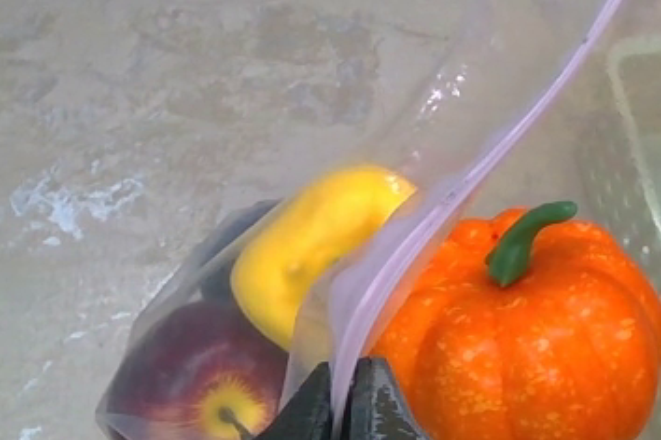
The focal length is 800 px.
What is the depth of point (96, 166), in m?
0.426
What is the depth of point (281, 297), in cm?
25.8
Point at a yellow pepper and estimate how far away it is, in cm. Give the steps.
Pixel: (337, 211)
Edges: (249, 320), (371, 167)
Size in the image = √((371 - 249)² + (320 - 167)²) = 196 px
Actual size ≈ 6.6 cm
Depth = focal length · actual size / size in the image = 800 · 6.6 / 196 = 26.9 cm
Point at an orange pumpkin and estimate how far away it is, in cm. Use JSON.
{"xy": [525, 334], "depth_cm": 18.8}
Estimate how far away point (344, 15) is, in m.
0.481
